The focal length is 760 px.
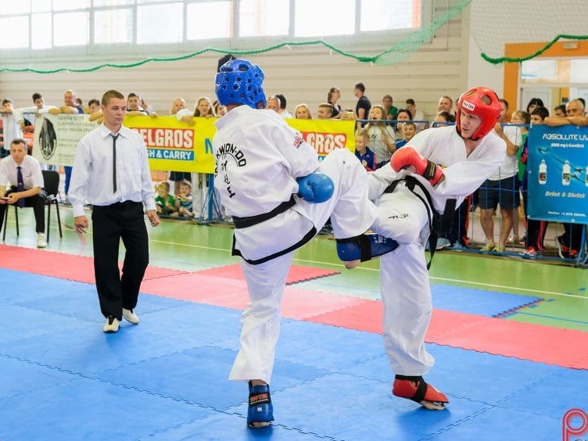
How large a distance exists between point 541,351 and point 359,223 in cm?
236

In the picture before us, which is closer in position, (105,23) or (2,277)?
(2,277)

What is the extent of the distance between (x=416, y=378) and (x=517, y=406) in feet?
2.10

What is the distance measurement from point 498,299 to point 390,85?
338 inches

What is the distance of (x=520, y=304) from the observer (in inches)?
282

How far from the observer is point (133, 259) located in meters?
6.22

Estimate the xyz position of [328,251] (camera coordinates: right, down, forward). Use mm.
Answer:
(451, 409, 10076)

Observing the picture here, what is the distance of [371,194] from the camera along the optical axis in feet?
14.6

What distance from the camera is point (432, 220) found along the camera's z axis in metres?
4.36

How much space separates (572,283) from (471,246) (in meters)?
2.14

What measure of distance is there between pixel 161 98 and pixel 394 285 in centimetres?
1544

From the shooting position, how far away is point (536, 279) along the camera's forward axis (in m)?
8.34

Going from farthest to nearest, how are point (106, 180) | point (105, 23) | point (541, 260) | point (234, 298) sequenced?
point (105, 23)
point (541, 260)
point (234, 298)
point (106, 180)

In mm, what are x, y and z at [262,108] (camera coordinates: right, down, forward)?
(-167, -593, 4035)

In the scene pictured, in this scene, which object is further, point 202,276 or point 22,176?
point 22,176

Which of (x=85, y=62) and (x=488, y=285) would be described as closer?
(x=488, y=285)

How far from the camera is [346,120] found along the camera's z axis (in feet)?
34.9

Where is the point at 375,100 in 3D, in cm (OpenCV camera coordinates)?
(165, -242, 1535)

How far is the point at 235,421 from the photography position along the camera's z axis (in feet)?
13.8

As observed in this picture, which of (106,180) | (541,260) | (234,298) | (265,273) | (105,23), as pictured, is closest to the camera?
(265,273)

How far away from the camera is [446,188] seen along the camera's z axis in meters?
4.22

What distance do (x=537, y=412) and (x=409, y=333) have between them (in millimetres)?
864

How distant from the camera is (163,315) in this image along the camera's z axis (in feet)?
21.6
